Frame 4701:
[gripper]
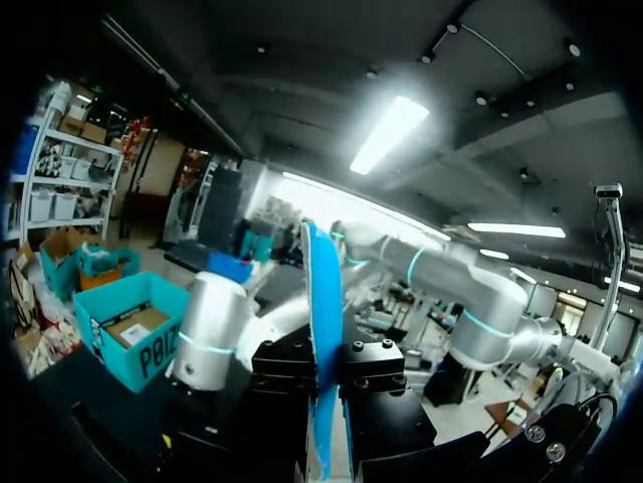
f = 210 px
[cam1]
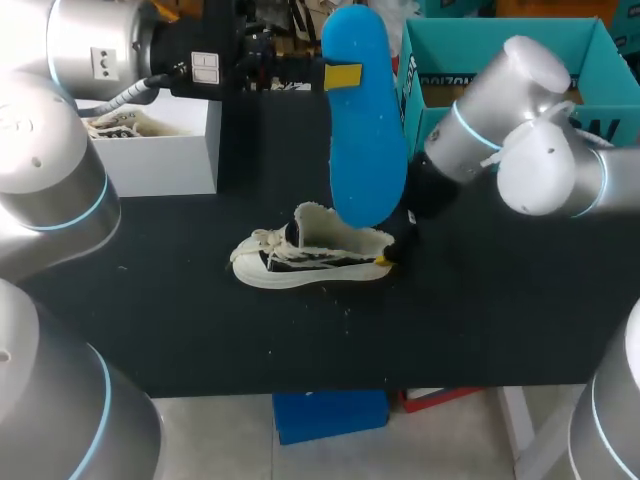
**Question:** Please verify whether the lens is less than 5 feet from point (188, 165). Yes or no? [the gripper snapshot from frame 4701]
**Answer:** no

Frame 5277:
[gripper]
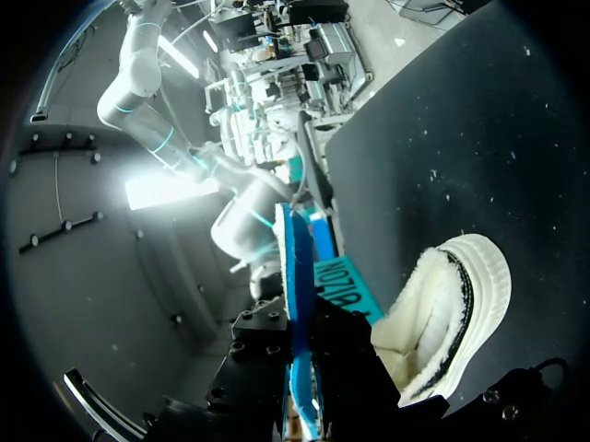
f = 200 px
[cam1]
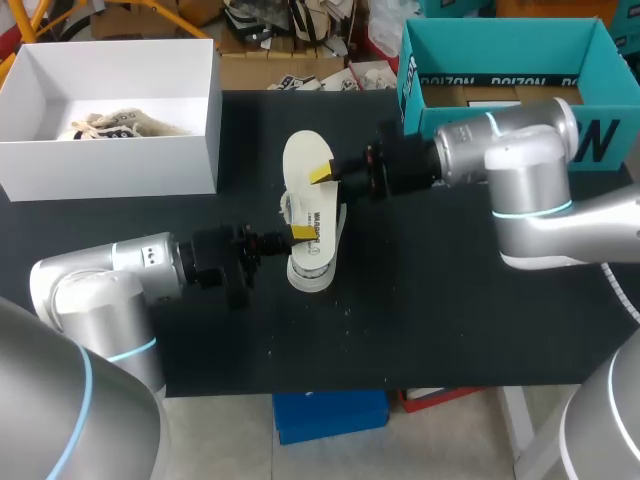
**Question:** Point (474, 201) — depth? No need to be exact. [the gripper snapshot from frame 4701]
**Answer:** 11 feet.

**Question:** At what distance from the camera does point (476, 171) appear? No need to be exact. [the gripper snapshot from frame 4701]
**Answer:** 7 feet.

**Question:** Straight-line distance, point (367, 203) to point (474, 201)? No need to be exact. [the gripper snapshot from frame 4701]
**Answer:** Somewhere around 8 feet.

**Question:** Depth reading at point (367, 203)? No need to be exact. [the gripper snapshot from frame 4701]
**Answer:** Approximately 16 feet.

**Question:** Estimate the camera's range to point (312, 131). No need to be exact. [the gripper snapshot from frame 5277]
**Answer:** 4 feet.

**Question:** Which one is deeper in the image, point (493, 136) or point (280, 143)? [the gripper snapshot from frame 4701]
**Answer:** My answer is point (280, 143).

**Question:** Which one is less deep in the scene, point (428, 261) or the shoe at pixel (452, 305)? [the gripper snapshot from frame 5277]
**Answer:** The shoe at pixel (452, 305), it seems.

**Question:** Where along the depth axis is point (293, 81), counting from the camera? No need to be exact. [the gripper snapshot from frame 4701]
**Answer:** Close to 7 feet.

